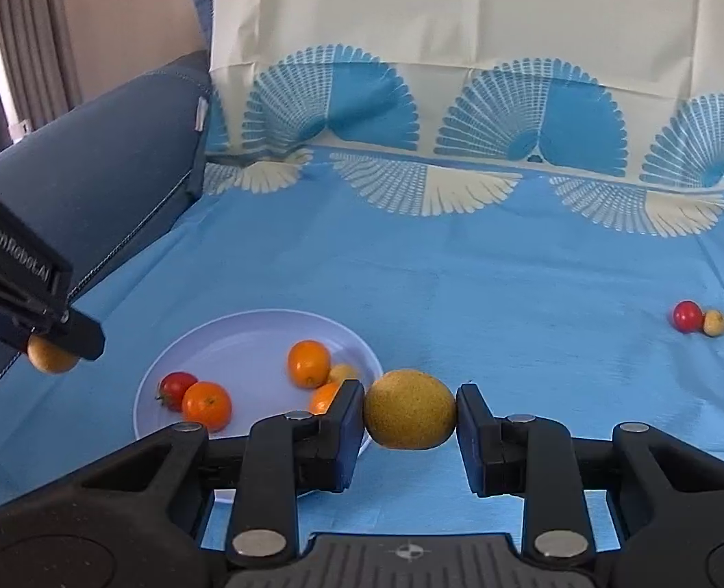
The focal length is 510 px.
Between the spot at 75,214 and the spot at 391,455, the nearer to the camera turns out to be the spot at 391,455.
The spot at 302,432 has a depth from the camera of 4 inches.
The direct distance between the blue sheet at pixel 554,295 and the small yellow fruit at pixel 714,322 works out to 7 inches.
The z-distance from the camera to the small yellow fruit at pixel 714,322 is 16 inches.
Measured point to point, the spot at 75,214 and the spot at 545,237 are 20 inches apart.
